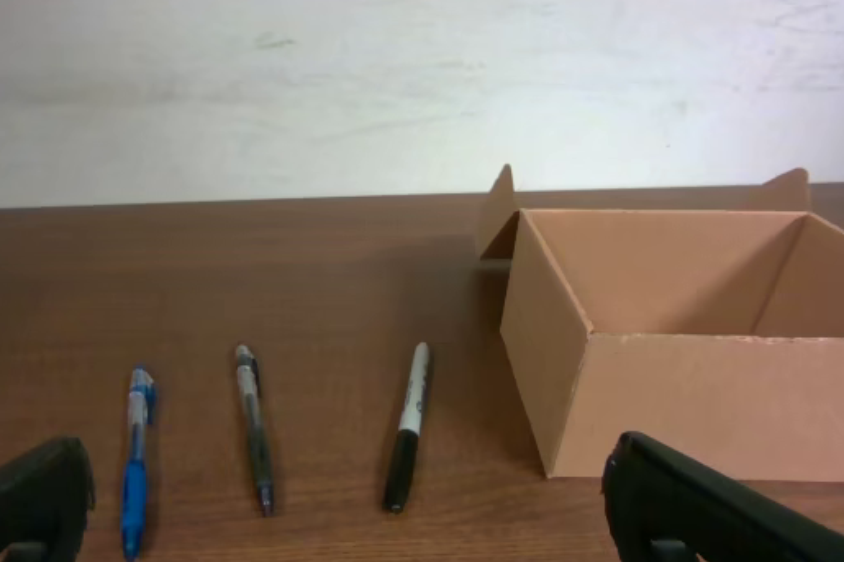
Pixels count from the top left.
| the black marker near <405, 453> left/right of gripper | right |
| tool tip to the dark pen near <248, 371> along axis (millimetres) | 222 |
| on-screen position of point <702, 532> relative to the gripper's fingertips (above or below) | below |
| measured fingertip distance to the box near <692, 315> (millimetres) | 381 |
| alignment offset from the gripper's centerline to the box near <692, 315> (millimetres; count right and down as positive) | (245, 124) |
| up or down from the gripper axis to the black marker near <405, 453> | down |
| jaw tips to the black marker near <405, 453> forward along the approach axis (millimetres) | 154 |
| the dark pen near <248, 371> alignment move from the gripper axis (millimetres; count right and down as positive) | (-73, 143) |
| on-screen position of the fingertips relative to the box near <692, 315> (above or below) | below |
